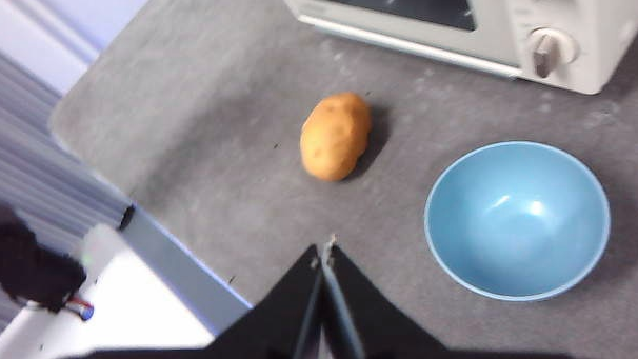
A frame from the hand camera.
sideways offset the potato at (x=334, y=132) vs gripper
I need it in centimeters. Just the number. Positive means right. 1.1
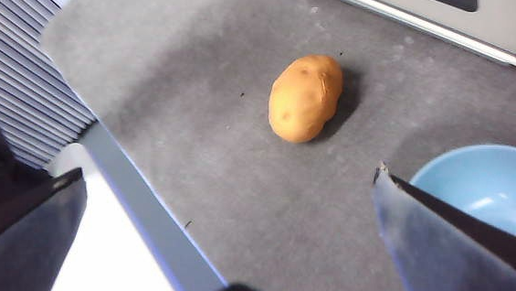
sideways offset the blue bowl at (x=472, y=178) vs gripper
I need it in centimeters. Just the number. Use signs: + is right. 18.5
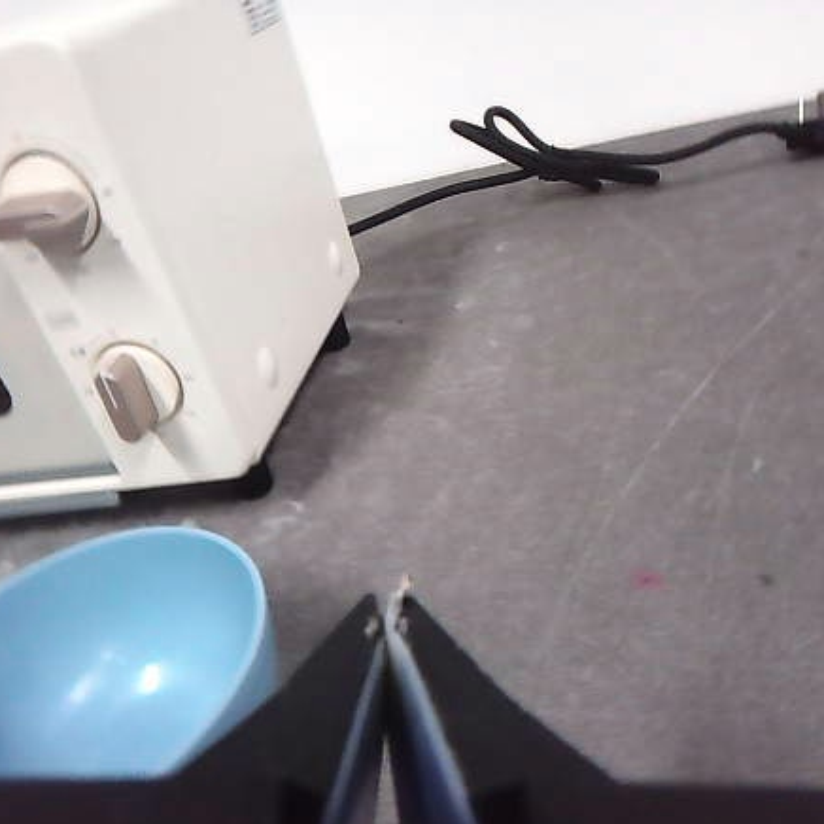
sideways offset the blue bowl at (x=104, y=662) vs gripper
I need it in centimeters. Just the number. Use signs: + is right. -10.1
